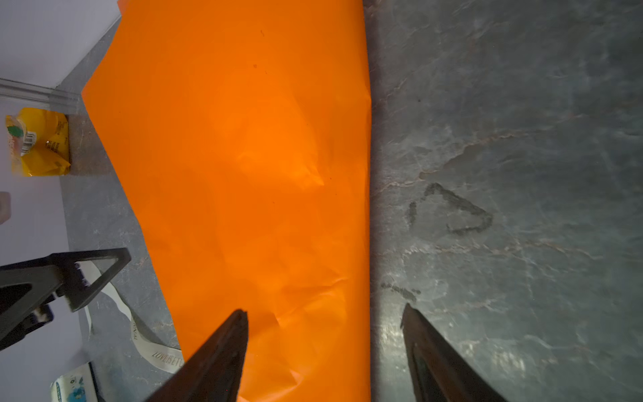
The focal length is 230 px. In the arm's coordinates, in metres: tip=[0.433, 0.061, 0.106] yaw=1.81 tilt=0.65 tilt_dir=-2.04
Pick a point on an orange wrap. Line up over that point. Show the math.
Orange wrap: pixel (226, 94)
Where the gripper would land: (381, 255)
Error right in the image: about -0.112 m
Error up in the image: about 0.118 m
Image right, in the arm's axes = (cos(yaw), sin(yaw)) = (cos(1.81), sin(1.81)) = (-0.237, 0.972)
Image up, in the arm's axes = (-sin(yaw), cos(yaw)) = (-0.972, -0.237)
Move = error right * image right + error up * image up = -0.112 * (-0.237, 0.972) + 0.118 * (-0.972, -0.237) = (-0.088, -0.137) m
Target = tip + move = (0.433, 0.061) + (-0.088, -0.137) = (0.345, -0.076) m
Length of the move = sqrt((-0.088)^2 + (-0.137)^2) = 0.163 m
Lined up to begin with (within 0.02 m)? 0.163 >= 0.02, so no
